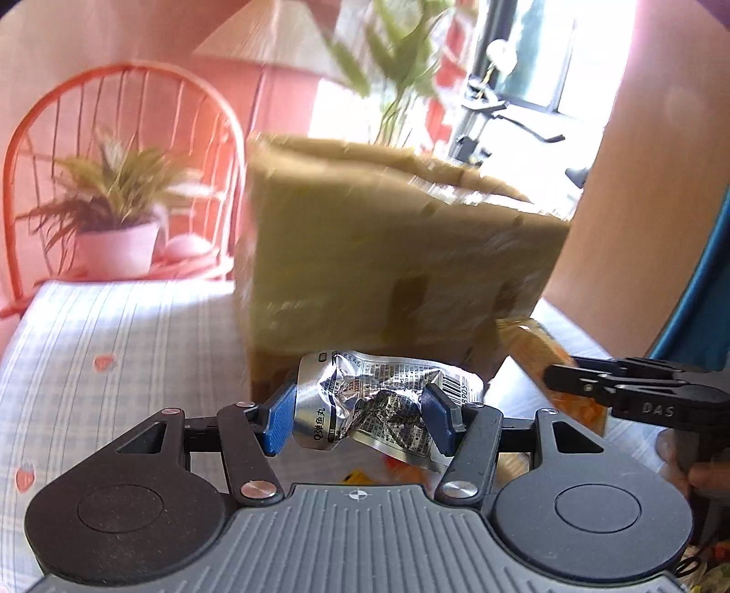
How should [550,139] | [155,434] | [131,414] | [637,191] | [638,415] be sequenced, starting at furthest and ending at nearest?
[550,139] → [637,191] → [131,414] → [638,415] → [155,434]

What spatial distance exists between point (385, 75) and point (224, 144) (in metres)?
0.333

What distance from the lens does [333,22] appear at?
16.25 inches

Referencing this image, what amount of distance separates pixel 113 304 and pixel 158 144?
9.23 inches

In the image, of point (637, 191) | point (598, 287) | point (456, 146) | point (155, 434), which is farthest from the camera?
point (456, 146)

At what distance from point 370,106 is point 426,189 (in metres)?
0.469

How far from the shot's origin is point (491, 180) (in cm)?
38.9

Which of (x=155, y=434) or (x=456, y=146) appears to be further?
(x=456, y=146)

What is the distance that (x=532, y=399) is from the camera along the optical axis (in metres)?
0.386

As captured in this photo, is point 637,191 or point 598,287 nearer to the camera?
point 637,191

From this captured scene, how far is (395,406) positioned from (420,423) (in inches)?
0.52

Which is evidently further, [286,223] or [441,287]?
[441,287]

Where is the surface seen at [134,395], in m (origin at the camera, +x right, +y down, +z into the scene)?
(-0.217, 0.084, 0.269)

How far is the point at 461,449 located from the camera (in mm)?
75

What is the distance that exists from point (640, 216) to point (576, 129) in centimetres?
88.1

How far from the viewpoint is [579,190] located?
0.831m

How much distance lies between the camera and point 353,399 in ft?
0.473

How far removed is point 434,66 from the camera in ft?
1.888

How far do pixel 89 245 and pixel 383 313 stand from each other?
460mm

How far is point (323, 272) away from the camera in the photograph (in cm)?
23.1

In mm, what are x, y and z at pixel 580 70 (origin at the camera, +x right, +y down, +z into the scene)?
(1071, -1160, 1073)

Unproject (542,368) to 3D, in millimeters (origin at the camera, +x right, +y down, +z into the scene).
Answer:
(142, 46, 233)

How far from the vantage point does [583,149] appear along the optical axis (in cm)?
102.8
